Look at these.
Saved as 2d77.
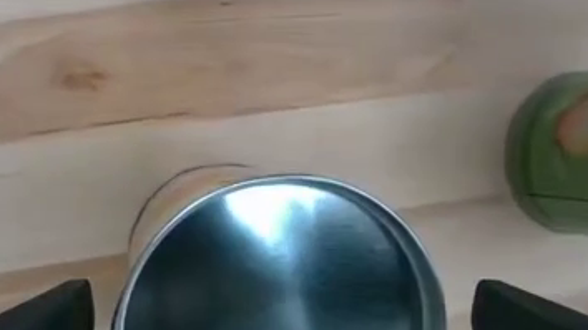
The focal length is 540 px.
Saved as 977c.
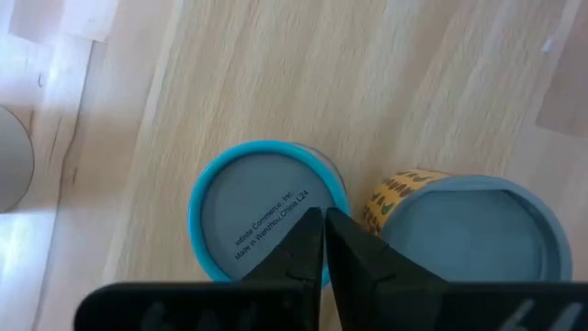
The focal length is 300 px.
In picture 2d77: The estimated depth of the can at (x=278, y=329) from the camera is 4 inches.
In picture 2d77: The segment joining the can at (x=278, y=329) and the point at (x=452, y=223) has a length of 5 inches.
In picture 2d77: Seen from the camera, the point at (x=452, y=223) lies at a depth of 9 inches.
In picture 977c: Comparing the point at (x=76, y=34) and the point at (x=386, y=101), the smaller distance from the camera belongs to the point at (x=386, y=101).
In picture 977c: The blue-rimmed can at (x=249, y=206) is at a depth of 4 inches.
